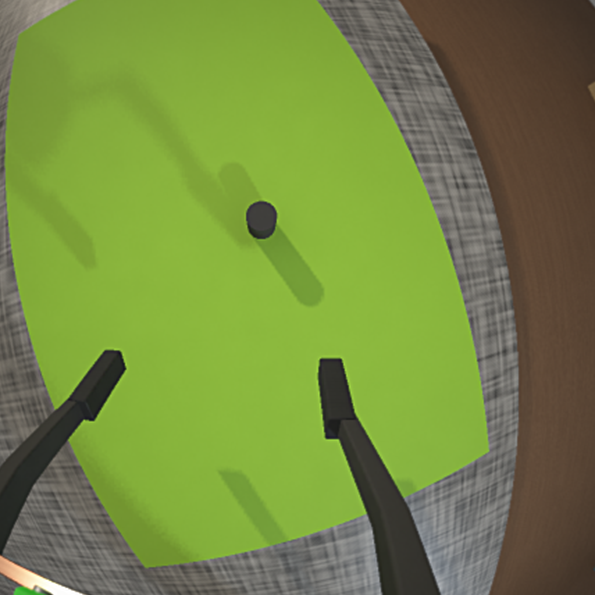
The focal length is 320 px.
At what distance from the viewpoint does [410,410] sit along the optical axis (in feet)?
0.659

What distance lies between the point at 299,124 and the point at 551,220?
1244 mm

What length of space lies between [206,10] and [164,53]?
66 millimetres

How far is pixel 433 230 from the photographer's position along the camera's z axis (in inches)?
8.17

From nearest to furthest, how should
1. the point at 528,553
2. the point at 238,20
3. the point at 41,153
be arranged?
the point at 41,153
the point at 238,20
the point at 528,553

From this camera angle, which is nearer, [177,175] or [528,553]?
[177,175]

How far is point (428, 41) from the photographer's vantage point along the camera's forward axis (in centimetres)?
90.9

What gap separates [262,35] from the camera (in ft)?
0.657

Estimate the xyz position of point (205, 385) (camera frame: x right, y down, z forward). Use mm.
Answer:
(-58, 55, 186)

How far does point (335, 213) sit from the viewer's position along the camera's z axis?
7.86 inches

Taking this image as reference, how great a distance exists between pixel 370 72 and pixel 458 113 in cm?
8.1

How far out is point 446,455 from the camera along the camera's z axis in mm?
204

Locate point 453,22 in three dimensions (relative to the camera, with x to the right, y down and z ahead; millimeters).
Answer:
(720, -1275, 939)

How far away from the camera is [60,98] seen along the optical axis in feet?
0.588

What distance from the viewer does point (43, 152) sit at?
177 mm

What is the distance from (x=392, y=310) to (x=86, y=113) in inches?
10.90
